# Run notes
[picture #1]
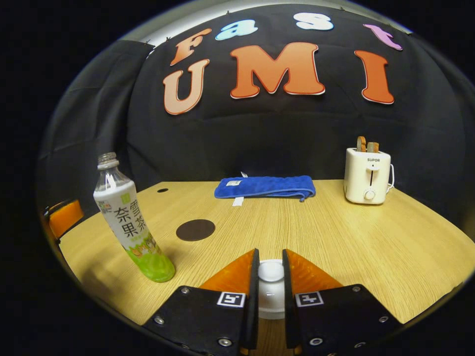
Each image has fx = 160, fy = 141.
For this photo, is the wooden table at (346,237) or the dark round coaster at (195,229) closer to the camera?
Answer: wooden table
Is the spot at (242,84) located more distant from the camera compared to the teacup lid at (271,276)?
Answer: yes
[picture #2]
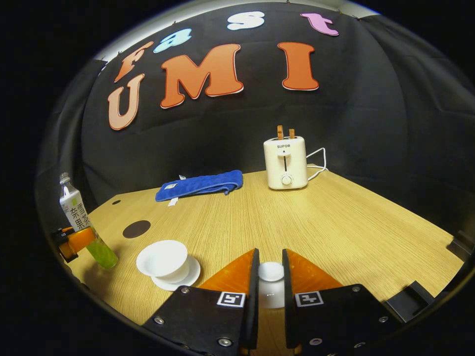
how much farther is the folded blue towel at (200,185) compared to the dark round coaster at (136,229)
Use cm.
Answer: 24.2
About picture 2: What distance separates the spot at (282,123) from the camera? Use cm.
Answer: 67.6
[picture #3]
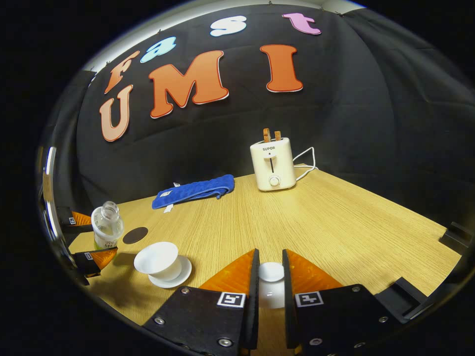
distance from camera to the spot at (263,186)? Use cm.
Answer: 52.7
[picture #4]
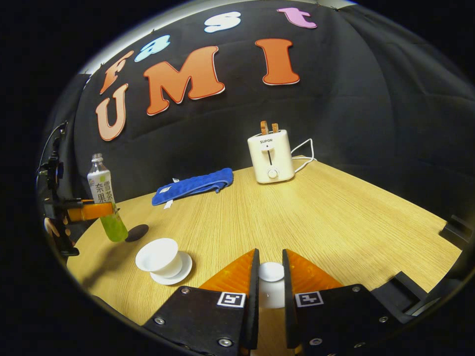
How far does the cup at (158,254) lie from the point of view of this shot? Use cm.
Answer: 19.2
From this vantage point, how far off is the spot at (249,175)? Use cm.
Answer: 69.9
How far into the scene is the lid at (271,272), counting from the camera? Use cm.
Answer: 11.0
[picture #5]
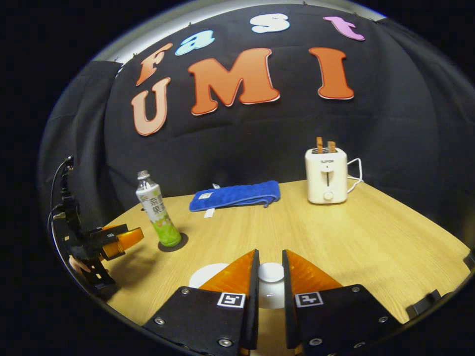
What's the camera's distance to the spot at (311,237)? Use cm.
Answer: 30.5
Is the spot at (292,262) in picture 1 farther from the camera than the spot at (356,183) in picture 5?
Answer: no
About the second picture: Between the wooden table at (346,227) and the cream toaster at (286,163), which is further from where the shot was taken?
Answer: cream toaster
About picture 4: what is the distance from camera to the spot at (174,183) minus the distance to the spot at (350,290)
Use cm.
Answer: 70.9
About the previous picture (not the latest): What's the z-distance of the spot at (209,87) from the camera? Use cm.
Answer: 62.2
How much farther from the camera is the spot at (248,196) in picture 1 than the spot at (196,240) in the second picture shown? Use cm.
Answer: 27.0
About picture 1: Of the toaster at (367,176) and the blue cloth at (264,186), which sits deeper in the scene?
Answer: blue cloth
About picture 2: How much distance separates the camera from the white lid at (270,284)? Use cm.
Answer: 9.5
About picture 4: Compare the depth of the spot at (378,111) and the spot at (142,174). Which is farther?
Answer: spot at (142,174)
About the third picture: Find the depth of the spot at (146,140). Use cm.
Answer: 71.6
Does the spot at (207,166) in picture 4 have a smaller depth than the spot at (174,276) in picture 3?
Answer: no
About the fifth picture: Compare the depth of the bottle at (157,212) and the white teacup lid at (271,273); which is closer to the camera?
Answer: white teacup lid
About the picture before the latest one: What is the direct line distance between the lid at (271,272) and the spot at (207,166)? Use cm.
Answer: 72.4
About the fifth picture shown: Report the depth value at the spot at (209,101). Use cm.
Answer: 65.2
